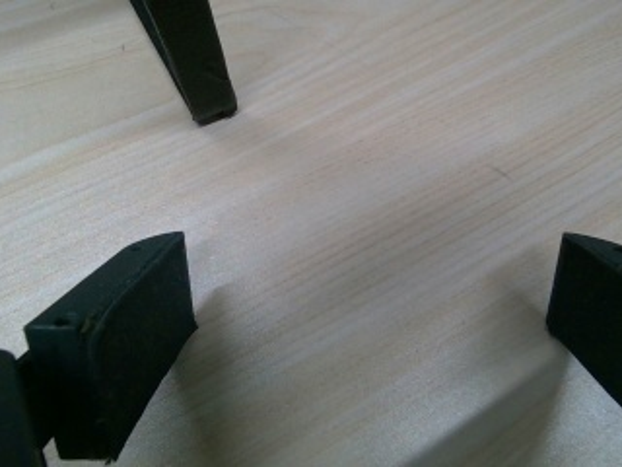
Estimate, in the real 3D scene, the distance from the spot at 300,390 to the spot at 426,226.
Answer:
Best guess: 56 mm.
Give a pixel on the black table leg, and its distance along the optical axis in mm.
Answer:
187,59, 116 mm
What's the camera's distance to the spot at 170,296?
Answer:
I'd estimate 83 mm.
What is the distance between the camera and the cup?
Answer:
I don't see any cup in this image.
